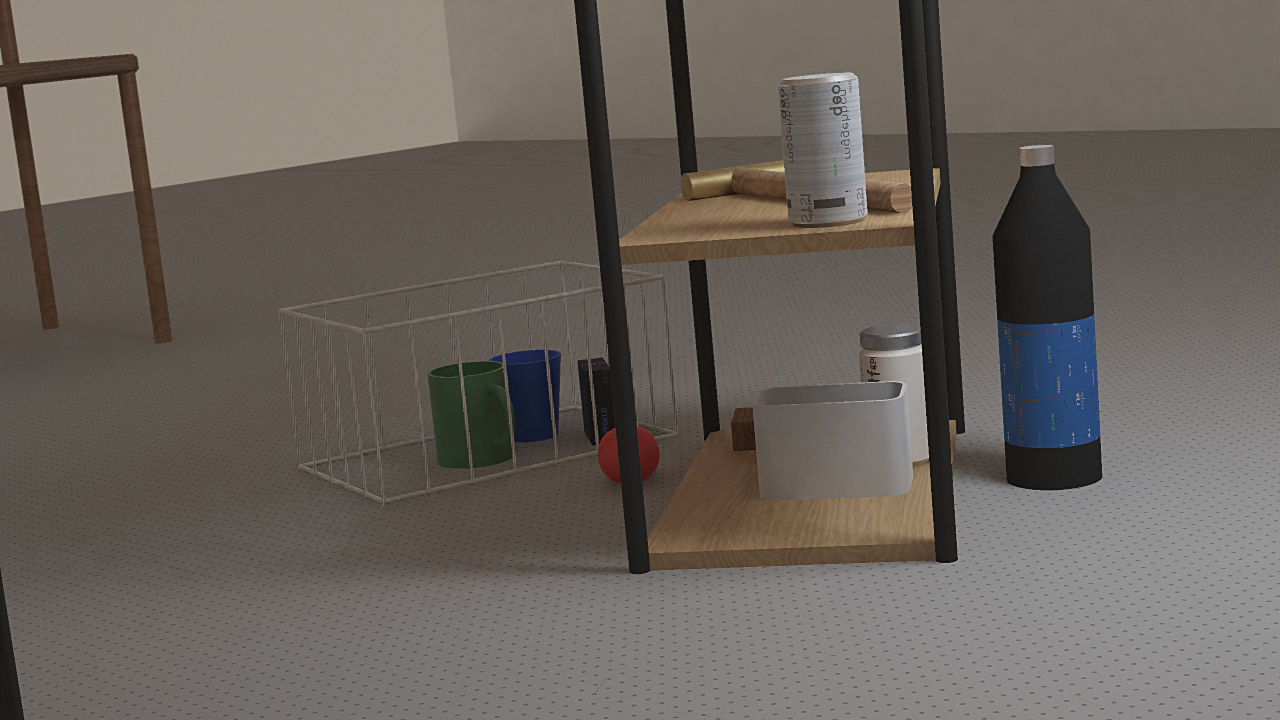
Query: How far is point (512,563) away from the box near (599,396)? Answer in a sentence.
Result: The distance is about 0.4m.
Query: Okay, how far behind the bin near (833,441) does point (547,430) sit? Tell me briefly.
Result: About 0.4m further away.
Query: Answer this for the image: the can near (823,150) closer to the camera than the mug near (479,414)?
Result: yes
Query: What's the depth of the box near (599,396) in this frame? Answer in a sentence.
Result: It's 2.1m away.
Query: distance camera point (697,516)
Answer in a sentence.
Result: The depth is 1.8m.
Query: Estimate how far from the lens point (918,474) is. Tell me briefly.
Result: Close to 1.8m.
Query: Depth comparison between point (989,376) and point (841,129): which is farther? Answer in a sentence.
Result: I'd go with point (989,376).
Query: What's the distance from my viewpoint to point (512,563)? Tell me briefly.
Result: Roughly 1.7m from the viewpoint.
